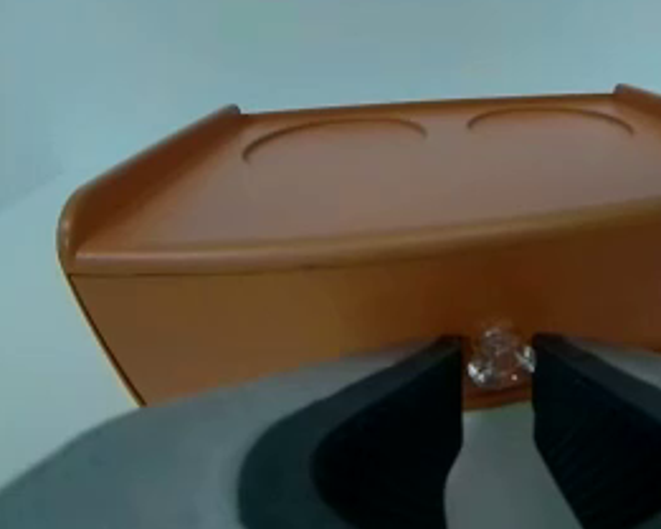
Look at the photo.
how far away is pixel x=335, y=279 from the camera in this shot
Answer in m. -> 0.119 m
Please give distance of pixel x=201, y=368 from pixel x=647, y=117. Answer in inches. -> 8.9 in
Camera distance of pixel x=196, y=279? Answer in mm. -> 131 mm
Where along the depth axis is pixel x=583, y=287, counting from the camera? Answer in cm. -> 10.4 cm
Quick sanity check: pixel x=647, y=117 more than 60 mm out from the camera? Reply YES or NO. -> YES
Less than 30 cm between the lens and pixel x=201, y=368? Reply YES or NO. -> YES
